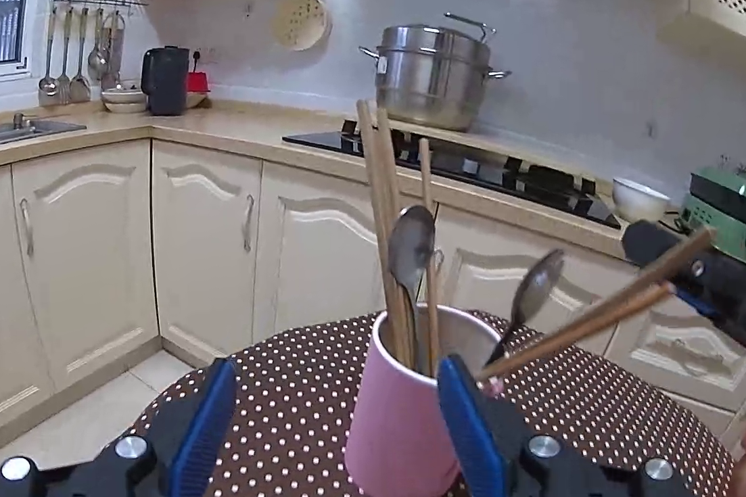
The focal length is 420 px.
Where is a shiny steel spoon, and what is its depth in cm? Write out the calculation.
Position in the image: (412, 242)
Edges: (411, 206), (411, 341)
Size in the image = 341 − 206 = 135 px
Real size ≈ 7.9 cm
Distance = focal length × real size ÷ size in the image = 420 × 7.9 ÷ 135 = 24.6 cm
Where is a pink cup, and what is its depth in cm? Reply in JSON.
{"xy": [400, 456], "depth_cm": 21.5}
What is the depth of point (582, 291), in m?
0.657
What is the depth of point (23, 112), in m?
1.070
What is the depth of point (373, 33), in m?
1.223
